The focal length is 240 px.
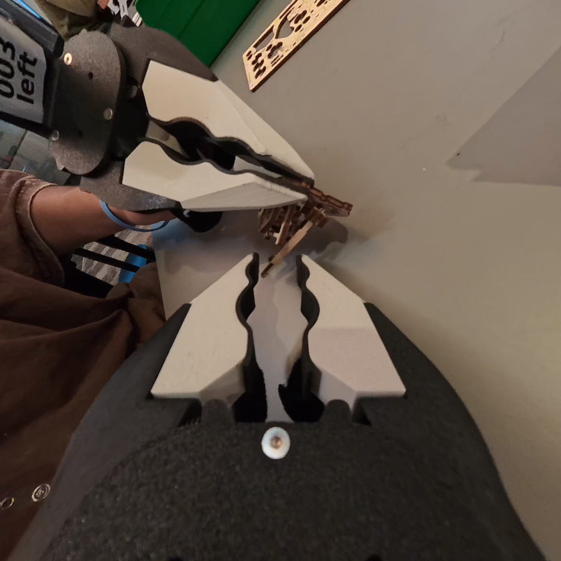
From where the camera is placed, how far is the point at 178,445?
49 millimetres

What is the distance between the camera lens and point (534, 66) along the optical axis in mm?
120

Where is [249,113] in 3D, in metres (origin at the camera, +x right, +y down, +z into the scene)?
(-0.014, -0.078, 0.110)

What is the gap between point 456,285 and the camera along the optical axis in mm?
112

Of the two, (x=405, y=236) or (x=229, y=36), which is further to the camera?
(x=229, y=36)

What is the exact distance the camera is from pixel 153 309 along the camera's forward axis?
12.65 inches

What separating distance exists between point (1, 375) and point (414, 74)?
1.285ft

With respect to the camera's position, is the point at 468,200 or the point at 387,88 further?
the point at 387,88

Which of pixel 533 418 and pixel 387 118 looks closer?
pixel 533 418

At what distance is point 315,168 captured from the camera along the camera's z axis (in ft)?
0.61

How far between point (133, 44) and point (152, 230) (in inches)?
8.41

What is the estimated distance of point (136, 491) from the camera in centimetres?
4.3

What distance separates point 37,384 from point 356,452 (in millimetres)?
285

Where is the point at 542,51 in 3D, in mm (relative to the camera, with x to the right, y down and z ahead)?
(134, -117, 120)

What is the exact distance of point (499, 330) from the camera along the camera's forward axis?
99 millimetres

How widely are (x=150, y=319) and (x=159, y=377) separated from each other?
278 mm

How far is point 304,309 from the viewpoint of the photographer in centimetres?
11.0

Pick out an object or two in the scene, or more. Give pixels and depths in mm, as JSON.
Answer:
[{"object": "pale flat wooden strip", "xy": [284, 252], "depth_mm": 147}, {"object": "grey tabletop", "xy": [424, 273], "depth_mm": 121}, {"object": "tan wooden parts sheet", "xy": [282, 45], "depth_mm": 260}]
